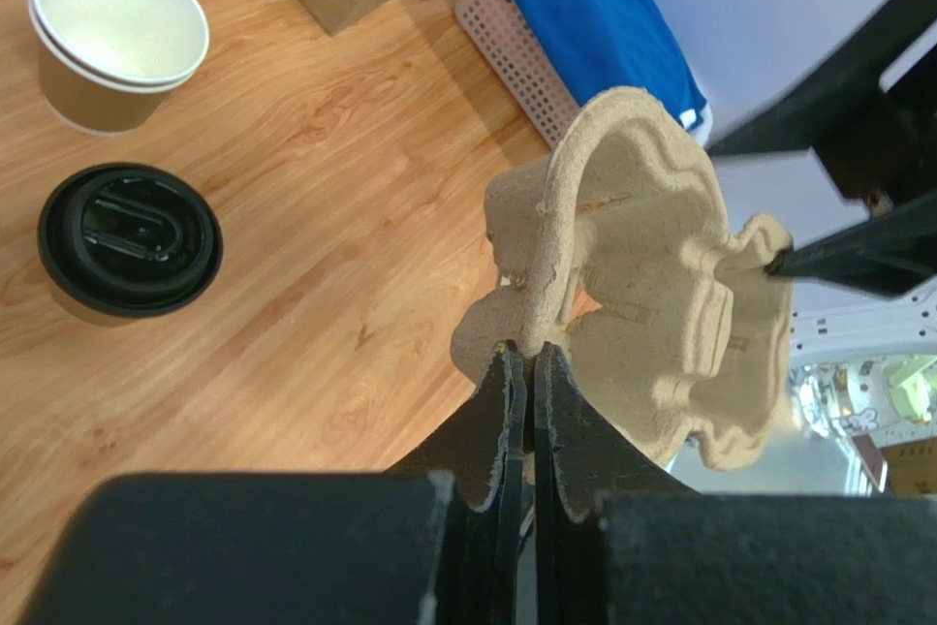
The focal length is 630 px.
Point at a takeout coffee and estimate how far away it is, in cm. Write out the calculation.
Location: (129, 240)
Endpoints: (129, 164), (129, 318)
Span in pixels = 318 - 164 = 154 px
Actual span ≈ 8.5 cm
Depth = focal length · actual span / span in pixels = 630 · 8.5 / 154 = 34.8 cm
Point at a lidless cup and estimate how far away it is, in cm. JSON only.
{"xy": [117, 33], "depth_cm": 37.3}
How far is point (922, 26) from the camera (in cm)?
26.5
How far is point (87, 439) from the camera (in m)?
0.38
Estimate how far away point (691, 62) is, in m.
0.86
